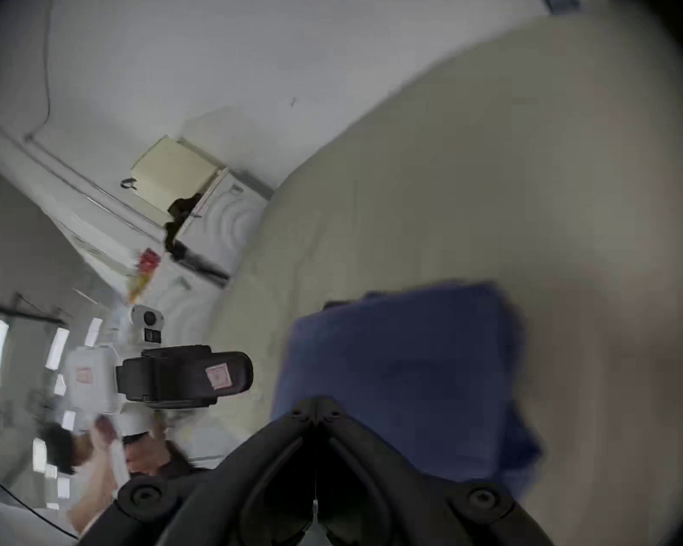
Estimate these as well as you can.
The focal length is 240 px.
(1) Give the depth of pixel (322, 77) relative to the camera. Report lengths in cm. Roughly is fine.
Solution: Around 85 cm.
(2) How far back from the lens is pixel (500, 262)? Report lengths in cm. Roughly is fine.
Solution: Around 17 cm.
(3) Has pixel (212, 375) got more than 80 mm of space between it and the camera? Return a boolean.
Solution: True
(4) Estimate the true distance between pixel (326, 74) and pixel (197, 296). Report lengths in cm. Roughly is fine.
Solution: Around 117 cm.
